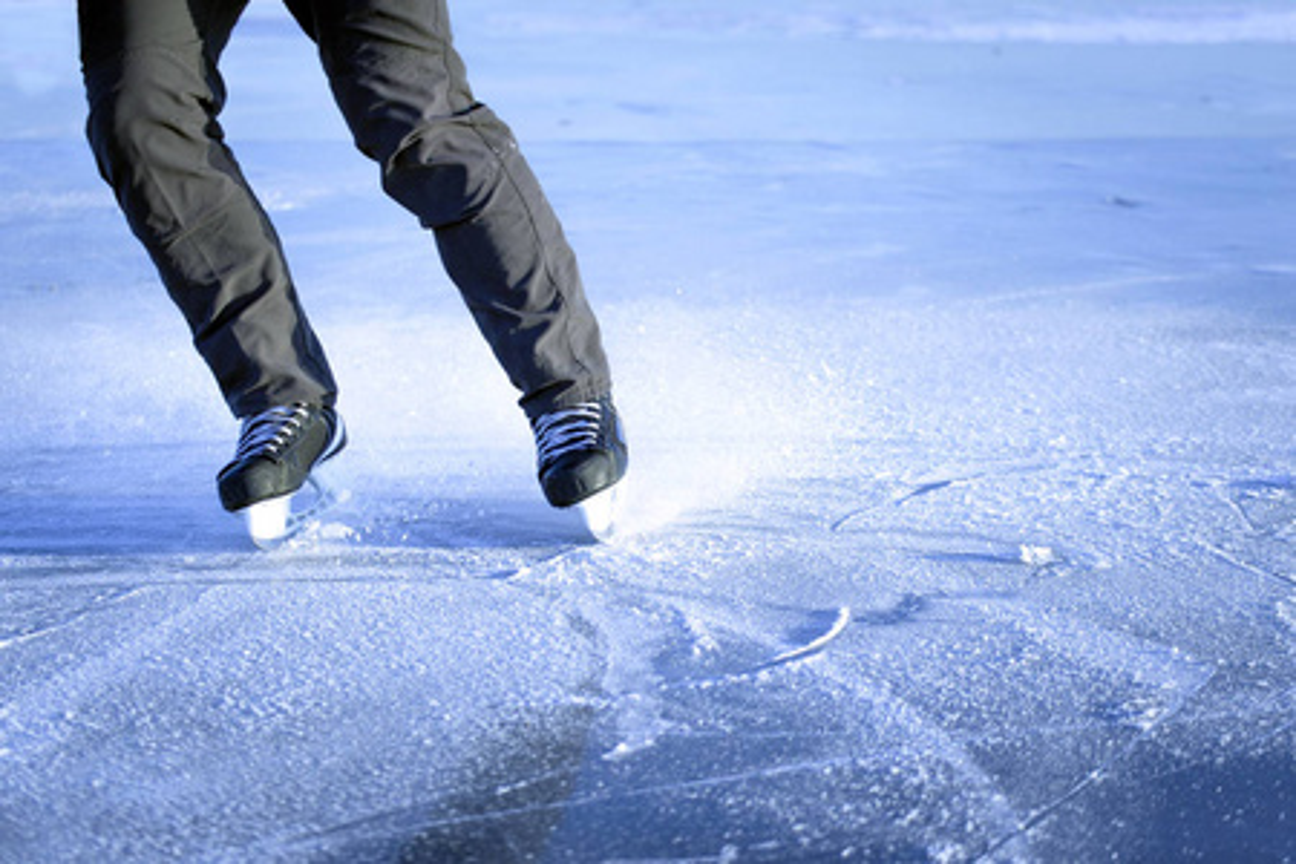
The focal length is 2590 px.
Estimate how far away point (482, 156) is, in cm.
336.4
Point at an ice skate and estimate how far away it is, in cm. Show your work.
Pixel: (280, 470)
Edge pixels: (252, 540), (315, 407)
Span in pixels = sqrt((315 - 252)^2 + (540 - 407)^2) = 147 px
Actual span: about 19.1 cm
Depth = focal length * actual span / span in pixels = 2590 * 19.1 / 147 = 336.5 cm
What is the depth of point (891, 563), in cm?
323.6
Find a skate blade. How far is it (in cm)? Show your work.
Pixel: (289, 514)
Edge pixels: (249, 534), (344, 493)
Span in pixels = sqrt((344 - 249)^2 + (534 - 493)^2) = 103 px
Actual span: about 13.5 cm
Depth = focal length * actual span / span in pixels = 2590 * 13.5 / 103 = 339.5 cm
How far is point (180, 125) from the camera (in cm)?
332.5
